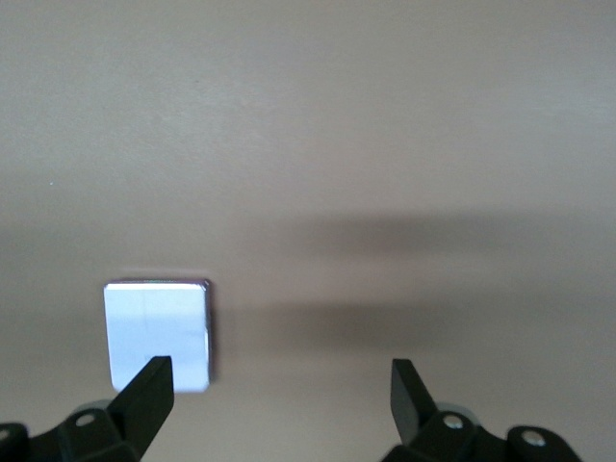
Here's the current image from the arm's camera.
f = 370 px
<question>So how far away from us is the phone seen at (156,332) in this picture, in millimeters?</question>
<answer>Looks like 274 millimeters.</answer>
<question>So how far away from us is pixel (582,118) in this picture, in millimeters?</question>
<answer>Looks like 264 millimeters.</answer>
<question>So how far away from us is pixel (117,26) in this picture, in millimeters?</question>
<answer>Looks like 256 millimeters.</answer>
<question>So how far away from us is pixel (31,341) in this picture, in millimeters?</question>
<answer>Looks like 293 millimeters.</answer>
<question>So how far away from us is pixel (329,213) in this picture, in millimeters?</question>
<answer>Looks like 275 millimeters.</answer>
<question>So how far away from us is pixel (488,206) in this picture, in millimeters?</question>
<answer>Looks like 274 millimeters.</answer>
